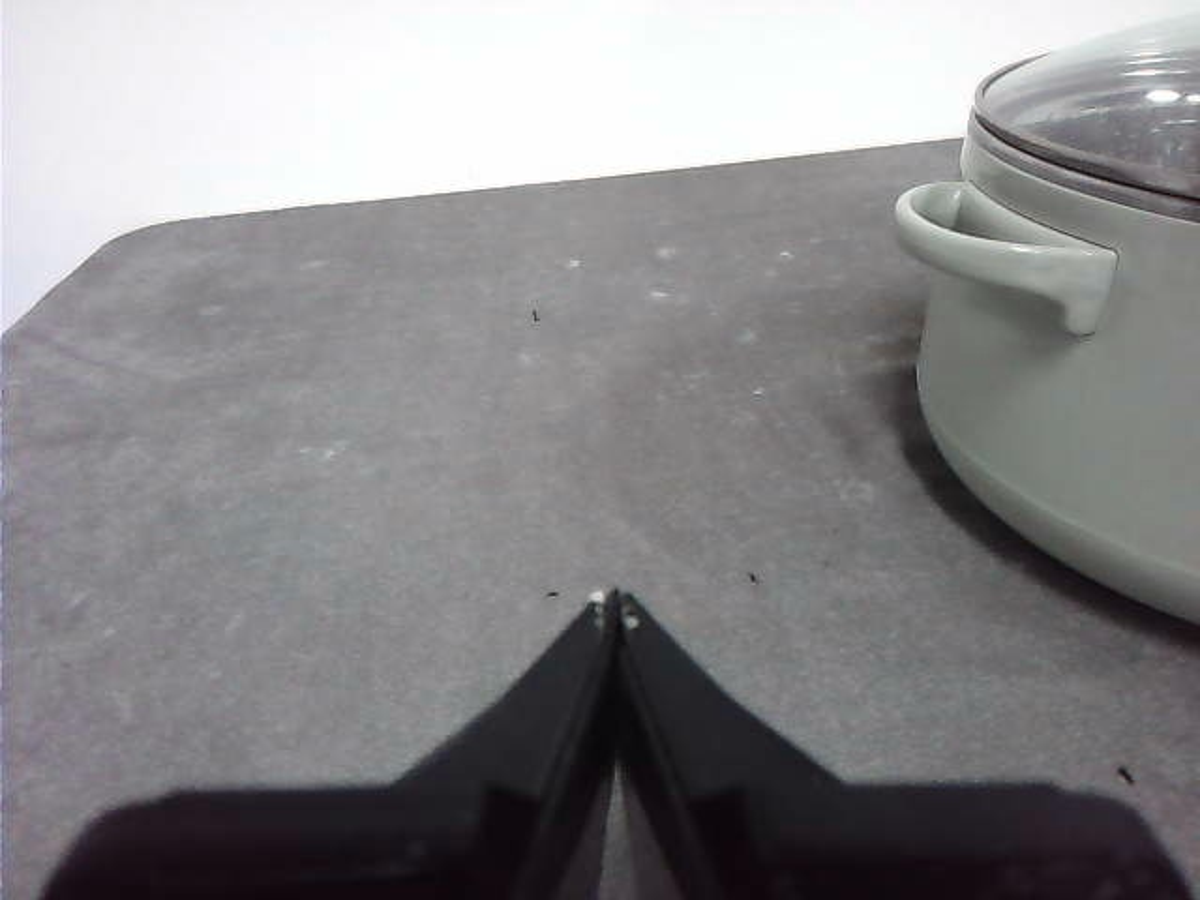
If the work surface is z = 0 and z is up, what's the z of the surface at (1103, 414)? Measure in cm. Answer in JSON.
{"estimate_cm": 7.4}
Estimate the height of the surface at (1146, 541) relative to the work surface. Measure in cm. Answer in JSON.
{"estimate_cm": 4.0}
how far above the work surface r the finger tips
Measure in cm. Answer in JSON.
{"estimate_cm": 11.7}
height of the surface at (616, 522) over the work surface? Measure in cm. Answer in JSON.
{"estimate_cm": 0.0}
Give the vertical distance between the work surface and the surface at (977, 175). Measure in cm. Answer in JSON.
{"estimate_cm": 12.3}
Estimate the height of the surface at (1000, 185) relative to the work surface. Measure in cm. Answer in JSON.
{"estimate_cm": 12.5}
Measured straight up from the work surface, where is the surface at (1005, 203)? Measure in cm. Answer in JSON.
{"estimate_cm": 12.1}
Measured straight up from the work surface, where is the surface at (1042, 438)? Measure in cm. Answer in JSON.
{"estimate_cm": 5.7}
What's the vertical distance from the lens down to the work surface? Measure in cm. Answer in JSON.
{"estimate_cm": 21.3}
